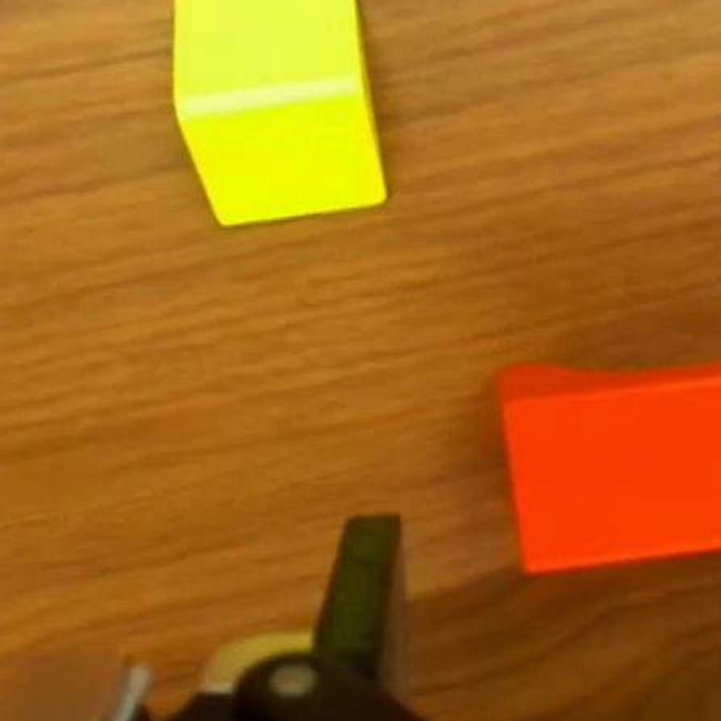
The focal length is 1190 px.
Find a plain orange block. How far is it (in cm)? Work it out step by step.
Position in the image: (713, 456)
Endpoints: (686, 369), (709, 550)
Span in pixels = √((709 − 686)² + (550 − 369)²) = 182 px
True span ≈ 3.0 cm
Depth = focal length × true span ÷ span in pixels = 1190 × 3.0 ÷ 182 = 19.6 cm
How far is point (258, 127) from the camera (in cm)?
18.9
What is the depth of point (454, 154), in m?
0.21
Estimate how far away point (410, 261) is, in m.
0.21
